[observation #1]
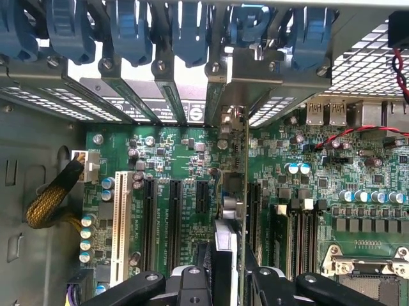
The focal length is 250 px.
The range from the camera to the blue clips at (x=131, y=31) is 8.0 cm.
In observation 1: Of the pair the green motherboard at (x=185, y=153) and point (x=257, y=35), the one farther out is the green motherboard at (x=185, y=153).
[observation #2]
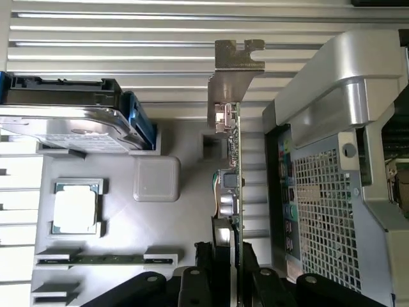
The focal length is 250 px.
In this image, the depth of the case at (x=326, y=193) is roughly 19.2 cm.
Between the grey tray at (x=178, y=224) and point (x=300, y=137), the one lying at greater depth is the grey tray at (x=178, y=224).
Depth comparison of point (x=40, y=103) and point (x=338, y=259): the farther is point (x=338, y=259).
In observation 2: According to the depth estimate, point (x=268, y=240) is 29.5 cm from the camera.
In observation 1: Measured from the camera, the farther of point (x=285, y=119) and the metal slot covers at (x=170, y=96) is point (x=285, y=119).
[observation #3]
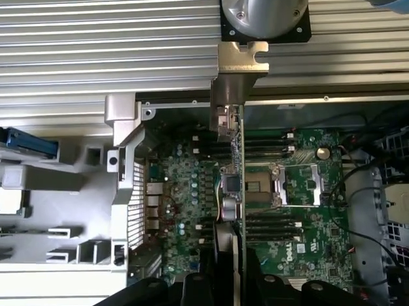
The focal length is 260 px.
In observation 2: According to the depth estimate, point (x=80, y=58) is 31.8 cm from the camera.
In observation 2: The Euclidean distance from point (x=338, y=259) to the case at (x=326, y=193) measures 4.8 cm.
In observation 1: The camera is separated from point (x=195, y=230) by 20.2 cm.
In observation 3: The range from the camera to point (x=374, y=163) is 41.0 cm.
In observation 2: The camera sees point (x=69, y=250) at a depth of 27.1 cm.
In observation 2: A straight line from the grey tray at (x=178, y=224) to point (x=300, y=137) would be 16.3 cm long.
